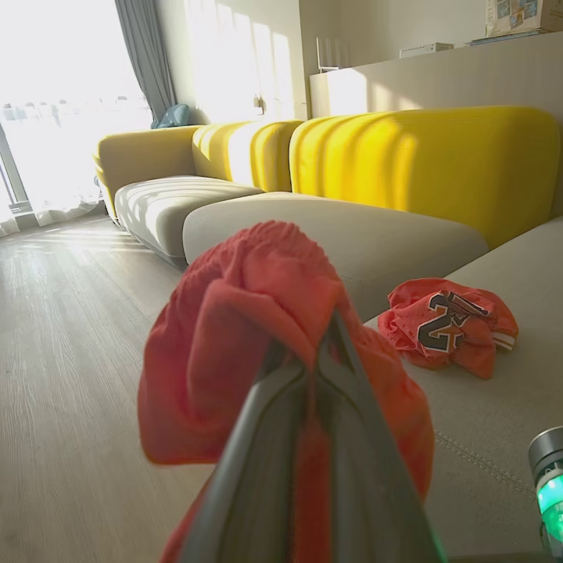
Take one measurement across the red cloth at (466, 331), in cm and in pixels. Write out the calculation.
True size ~ 18.3 cm
Edge pixels: (388, 310), (513, 344)
Size in the image = sqrt((513 - 388)**2 + (344 - 310)**2) = 130 px
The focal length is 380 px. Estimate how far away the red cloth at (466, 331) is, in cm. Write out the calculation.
Distance from the camera = focal length * true size / size in the image = 380 * 18.3 / 130 = 53.5 cm
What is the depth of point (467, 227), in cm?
119.4
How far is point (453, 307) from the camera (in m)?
0.511
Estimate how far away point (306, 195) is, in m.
1.874
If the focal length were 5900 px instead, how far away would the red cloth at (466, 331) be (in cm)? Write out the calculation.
Distance from the camera = focal length * true size / size in the image = 5900 * 18.3 / 130 = 830.5 cm
